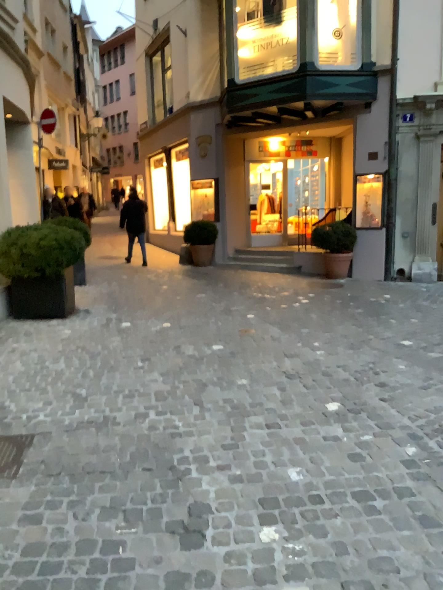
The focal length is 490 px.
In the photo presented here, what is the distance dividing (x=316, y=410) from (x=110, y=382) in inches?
60.2

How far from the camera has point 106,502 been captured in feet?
7.23

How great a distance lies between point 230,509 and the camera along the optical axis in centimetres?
216

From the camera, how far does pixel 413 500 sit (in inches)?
86.7

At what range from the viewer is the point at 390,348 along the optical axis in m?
4.55

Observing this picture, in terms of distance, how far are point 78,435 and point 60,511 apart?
733 mm

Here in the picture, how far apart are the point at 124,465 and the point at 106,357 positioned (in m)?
1.86

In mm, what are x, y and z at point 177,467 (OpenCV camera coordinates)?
(-218, 911, 2498)

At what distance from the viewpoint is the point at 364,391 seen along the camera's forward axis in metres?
3.51

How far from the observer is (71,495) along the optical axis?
226cm

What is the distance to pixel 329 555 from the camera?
1.87 m

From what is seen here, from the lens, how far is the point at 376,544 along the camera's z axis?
75.8 inches

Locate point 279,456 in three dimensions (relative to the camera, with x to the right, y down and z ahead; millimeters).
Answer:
(311, 890, 2607)

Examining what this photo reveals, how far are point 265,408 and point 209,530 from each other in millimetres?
1293

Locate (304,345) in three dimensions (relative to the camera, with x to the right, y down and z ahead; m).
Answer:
(0.80, 0.54, 4.66)

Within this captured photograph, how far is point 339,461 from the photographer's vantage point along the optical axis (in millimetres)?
2547
